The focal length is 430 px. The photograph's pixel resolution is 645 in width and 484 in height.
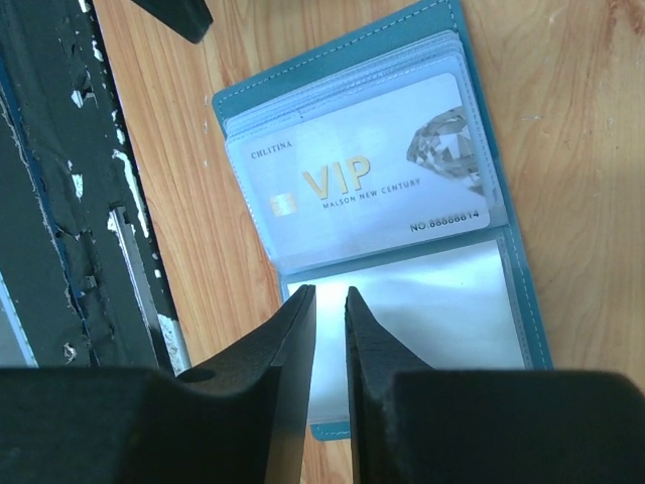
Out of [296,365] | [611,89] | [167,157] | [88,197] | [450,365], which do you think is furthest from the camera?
[88,197]

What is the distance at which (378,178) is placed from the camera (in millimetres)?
157

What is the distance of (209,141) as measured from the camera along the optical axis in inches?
7.66

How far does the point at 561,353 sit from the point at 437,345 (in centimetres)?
5.2

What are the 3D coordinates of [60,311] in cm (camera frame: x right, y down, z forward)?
(-15.4, 4.1, 26.2)

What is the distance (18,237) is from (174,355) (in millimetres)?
113

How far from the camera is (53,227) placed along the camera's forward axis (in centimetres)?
24.3

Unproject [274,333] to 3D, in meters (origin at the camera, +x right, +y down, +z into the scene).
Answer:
(-0.011, 0.021, 0.101)

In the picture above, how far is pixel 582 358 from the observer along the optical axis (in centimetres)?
16.6

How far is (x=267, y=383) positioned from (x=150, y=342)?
0.202 meters

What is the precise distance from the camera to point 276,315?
0.116 meters

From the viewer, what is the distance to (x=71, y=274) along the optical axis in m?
0.250

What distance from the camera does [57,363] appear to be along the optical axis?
276 mm

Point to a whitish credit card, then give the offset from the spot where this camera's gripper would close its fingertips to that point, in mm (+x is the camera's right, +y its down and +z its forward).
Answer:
(364, 180), offset (14, -41, 9)

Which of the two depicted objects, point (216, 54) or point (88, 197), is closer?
point (216, 54)

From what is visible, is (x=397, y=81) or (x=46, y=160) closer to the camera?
(x=397, y=81)

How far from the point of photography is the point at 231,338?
0.227m

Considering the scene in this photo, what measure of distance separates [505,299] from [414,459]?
140 millimetres
